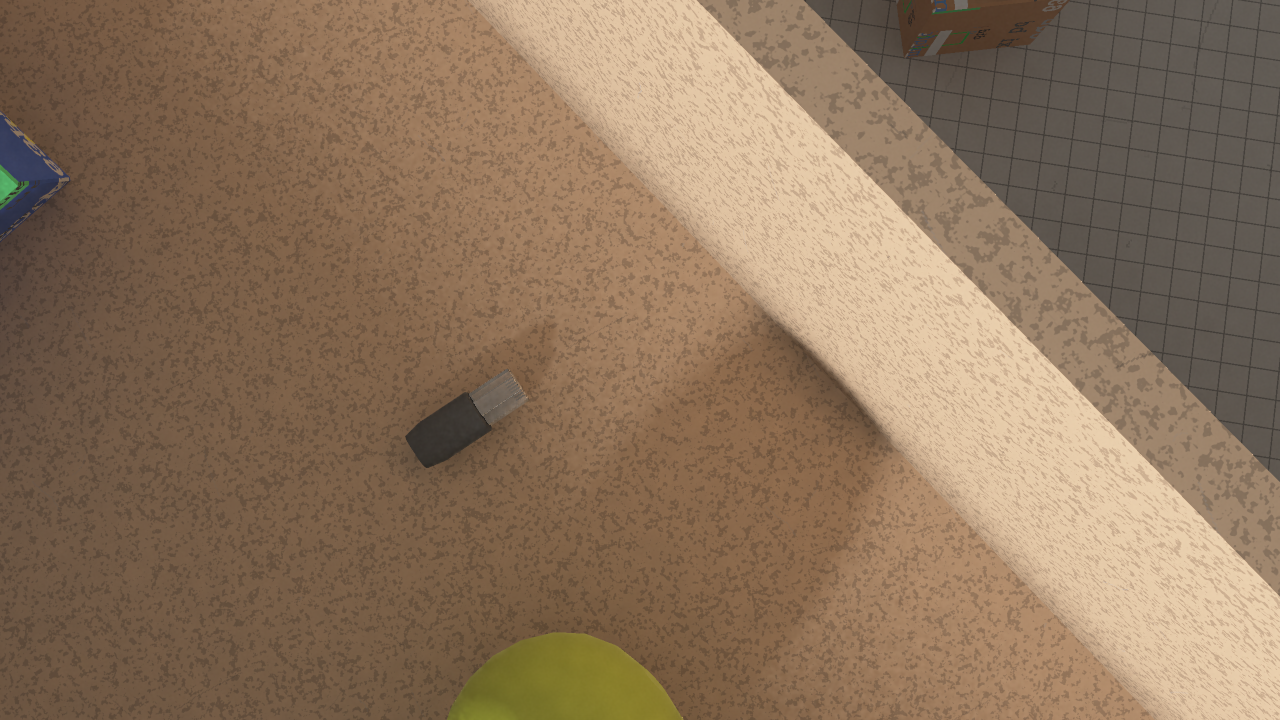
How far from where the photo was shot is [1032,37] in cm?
36.1

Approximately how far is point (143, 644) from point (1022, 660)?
27.9 cm

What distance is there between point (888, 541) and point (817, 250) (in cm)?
13.4

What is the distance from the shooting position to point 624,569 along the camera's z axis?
34.9 centimetres

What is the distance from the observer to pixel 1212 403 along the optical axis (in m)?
0.356

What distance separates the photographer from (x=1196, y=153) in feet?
1.197

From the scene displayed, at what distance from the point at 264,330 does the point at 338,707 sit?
0.123m

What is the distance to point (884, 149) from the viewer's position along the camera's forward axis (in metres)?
0.192

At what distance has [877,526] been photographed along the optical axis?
35.0 centimetres

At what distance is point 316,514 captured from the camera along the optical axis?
13.85 inches

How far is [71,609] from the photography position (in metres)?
0.349

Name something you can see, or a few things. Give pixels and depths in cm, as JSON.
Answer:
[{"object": "plug", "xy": [465, 419], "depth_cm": 34.2}]

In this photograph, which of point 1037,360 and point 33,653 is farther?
point 33,653

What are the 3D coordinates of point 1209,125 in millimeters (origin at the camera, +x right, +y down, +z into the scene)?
(190, -78, 366)

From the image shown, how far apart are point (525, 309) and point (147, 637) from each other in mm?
159

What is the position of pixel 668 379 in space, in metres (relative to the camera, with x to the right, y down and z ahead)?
(0.009, 0.006, 0.355)

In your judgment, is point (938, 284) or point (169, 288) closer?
point (938, 284)

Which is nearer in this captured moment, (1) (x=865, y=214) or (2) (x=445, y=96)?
(1) (x=865, y=214)
